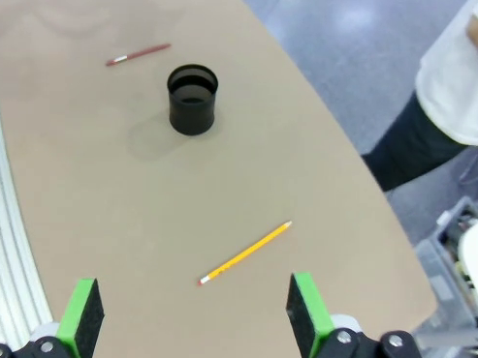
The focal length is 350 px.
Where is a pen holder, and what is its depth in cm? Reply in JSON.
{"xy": [192, 83], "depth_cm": 59.8}
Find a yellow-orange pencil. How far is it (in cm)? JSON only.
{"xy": [284, 226], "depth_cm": 55.5}
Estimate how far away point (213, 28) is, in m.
0.727
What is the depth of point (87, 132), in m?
0.628
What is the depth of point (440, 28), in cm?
210.0
